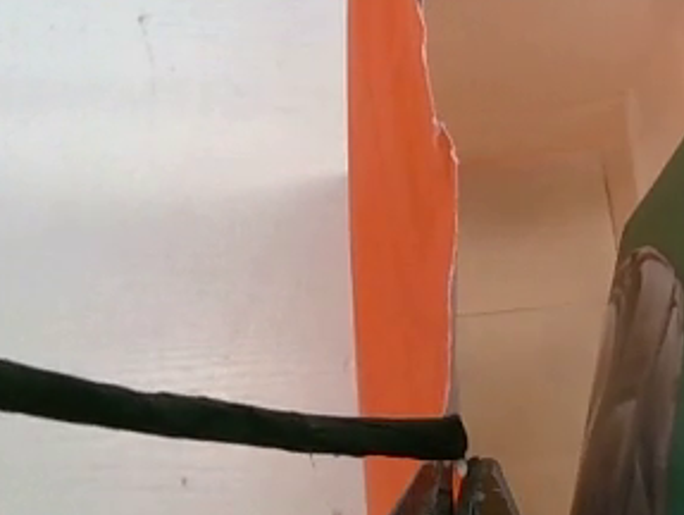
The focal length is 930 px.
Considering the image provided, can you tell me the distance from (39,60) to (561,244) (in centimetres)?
23.4

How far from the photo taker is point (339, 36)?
1.397 feet

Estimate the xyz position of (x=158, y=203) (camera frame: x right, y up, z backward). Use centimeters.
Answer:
(-7.4, 2.2, -40.7)

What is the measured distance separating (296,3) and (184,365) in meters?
0.168

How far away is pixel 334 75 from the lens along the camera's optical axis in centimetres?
42.1

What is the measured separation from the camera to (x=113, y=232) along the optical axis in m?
0.404

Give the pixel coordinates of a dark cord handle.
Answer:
(96, 401)

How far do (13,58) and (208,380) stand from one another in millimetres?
162

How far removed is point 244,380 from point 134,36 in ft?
0.518

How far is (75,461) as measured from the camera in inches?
14.90

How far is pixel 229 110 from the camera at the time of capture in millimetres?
417

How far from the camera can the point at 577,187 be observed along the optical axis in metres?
0.364

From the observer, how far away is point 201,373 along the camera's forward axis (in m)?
0.386

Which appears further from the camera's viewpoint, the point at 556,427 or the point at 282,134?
the point at 282,134

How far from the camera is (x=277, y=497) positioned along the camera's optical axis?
0.371 metres

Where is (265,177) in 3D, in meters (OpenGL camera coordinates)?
(-0.031, 0.033, -0.409)
